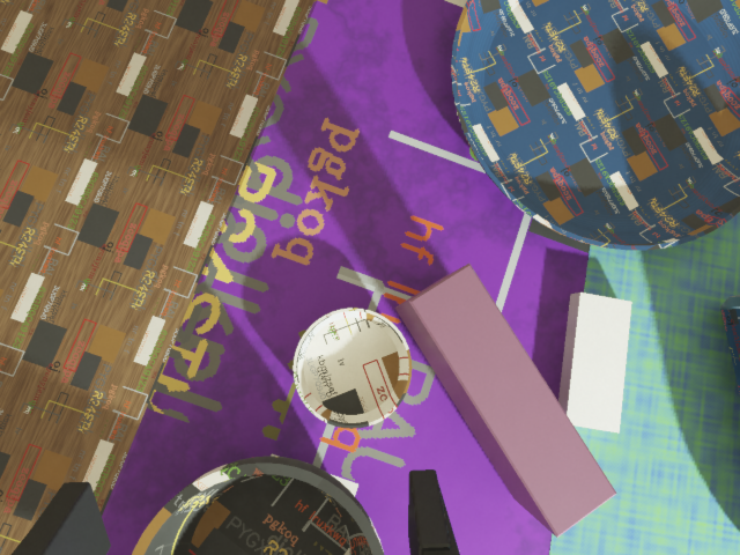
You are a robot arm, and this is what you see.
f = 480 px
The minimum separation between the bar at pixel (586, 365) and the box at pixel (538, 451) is 8 mm.
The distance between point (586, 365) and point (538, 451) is 59 mm.
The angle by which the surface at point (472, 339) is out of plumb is 90°.
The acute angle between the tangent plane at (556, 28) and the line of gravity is 90°.
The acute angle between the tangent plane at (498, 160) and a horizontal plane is 25°.
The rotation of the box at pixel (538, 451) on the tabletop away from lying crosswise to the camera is 58°.
